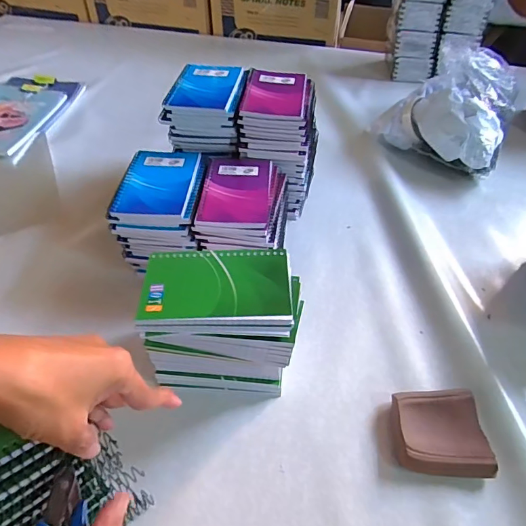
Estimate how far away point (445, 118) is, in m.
0.735
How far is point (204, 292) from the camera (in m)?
0.380
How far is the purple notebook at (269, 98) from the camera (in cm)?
58.9
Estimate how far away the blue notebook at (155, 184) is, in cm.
52.5
